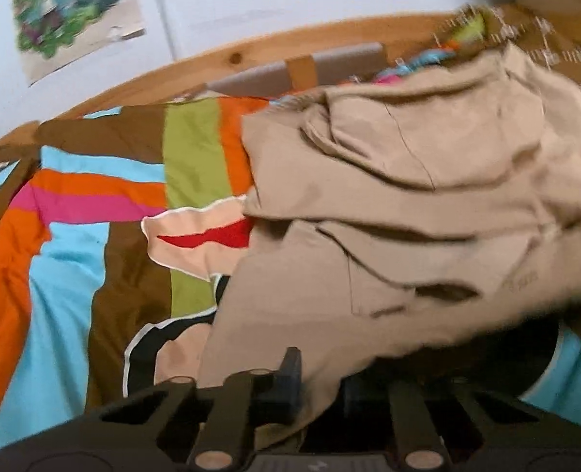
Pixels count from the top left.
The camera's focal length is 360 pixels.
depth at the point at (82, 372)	18 cm
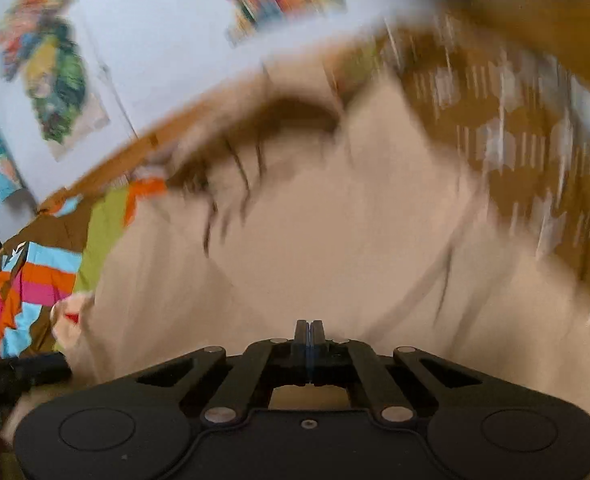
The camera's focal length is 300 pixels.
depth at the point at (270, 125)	36 cm
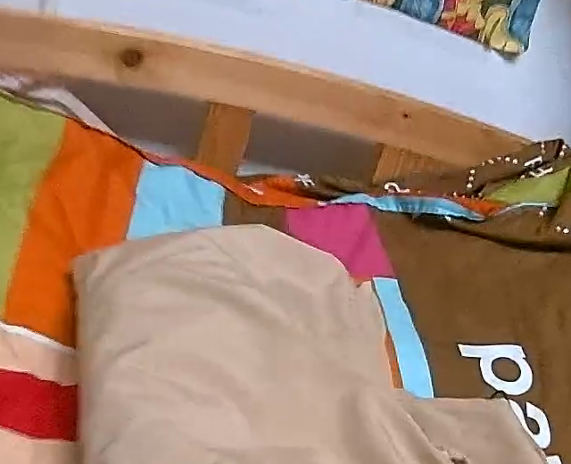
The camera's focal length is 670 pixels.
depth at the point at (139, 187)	59 cm
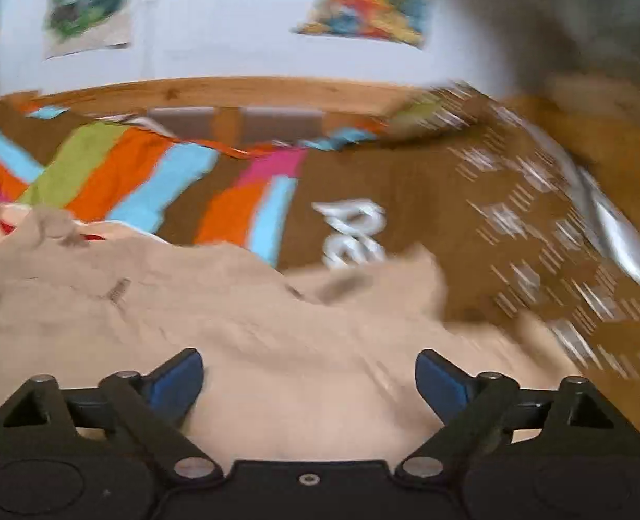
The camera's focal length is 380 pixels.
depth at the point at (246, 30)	64 cm
